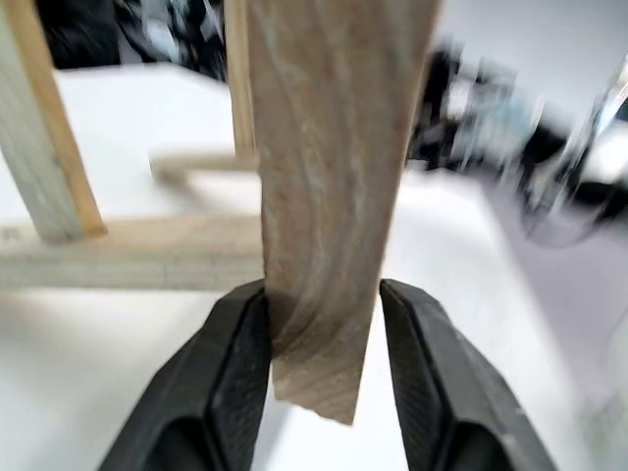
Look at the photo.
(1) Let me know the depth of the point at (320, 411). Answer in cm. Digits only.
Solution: 10.6
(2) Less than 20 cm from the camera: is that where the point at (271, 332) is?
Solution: Yes
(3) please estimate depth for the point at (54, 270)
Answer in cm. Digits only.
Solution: 14.3
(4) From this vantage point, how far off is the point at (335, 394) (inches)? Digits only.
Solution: 3.9
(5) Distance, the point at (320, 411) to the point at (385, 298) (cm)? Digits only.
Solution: 5.0
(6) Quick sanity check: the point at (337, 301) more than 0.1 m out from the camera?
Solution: No
